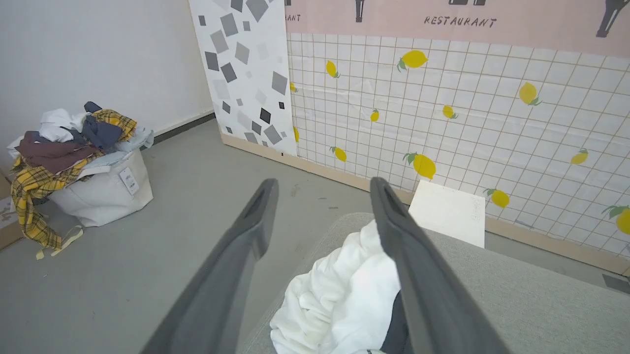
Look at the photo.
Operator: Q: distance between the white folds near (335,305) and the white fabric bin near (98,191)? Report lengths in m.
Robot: 1.041 meters
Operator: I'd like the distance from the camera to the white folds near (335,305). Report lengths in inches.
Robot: 10.8 inches
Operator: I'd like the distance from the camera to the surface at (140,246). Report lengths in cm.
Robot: 87.5 centimeters
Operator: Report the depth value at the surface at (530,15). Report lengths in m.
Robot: 0.550 meters
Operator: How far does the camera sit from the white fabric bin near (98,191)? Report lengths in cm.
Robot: 88.5 centimeters
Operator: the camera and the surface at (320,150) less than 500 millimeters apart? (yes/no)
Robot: no
